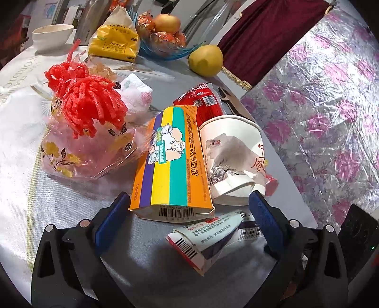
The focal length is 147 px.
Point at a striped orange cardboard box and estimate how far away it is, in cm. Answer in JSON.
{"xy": [171, 163], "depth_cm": 10.6}
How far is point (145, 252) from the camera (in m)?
0.09
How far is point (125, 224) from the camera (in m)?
0.10
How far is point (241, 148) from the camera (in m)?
0.14
